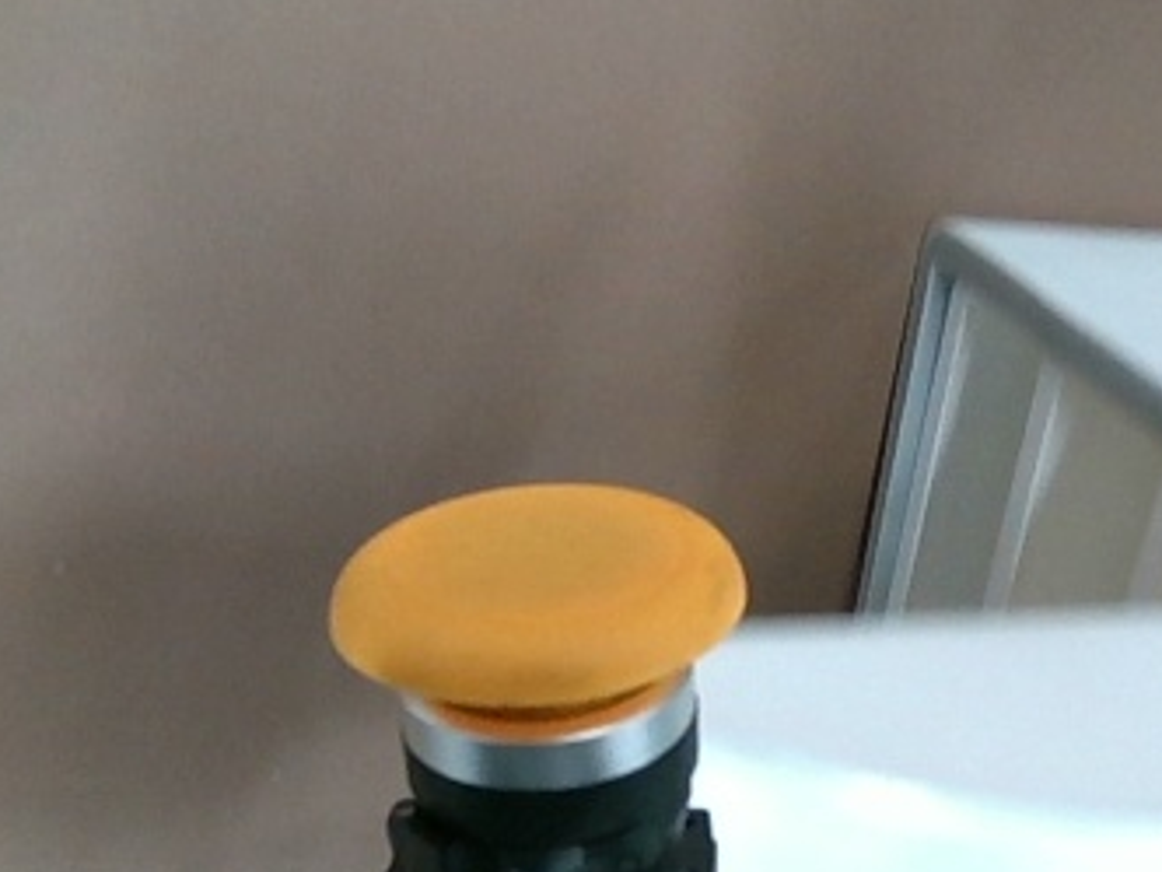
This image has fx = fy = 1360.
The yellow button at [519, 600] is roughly 39 millimeters across.
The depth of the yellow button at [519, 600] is 127 millimeters.
